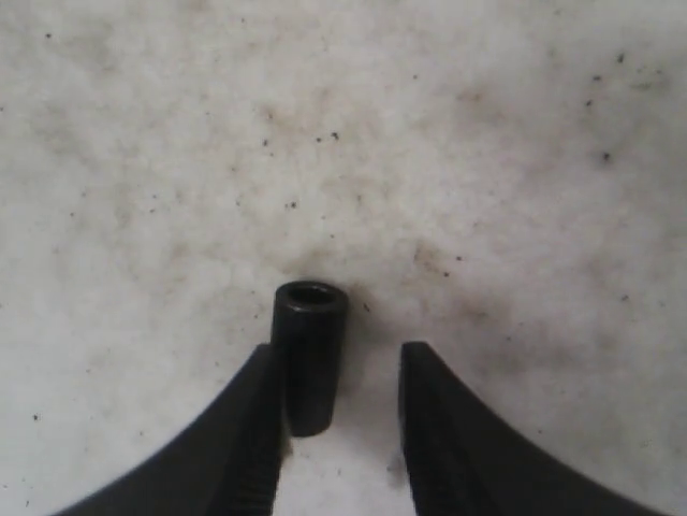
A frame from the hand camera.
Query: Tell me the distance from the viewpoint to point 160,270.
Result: 14.2 centimeters
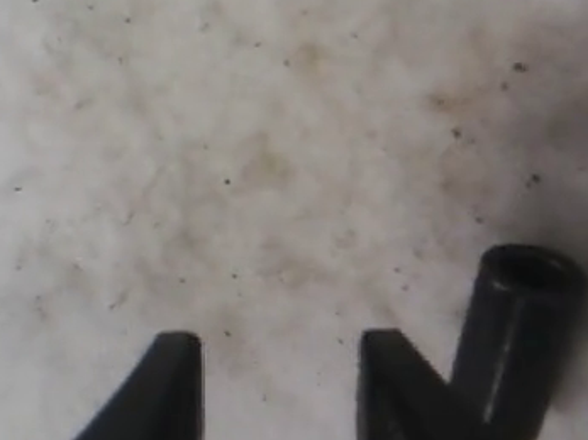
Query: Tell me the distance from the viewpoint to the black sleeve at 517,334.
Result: 14.4 centimeters
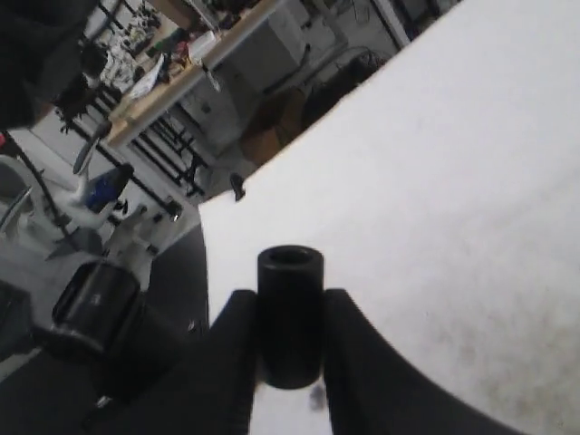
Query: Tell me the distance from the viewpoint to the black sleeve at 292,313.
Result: 10.8 centimeters
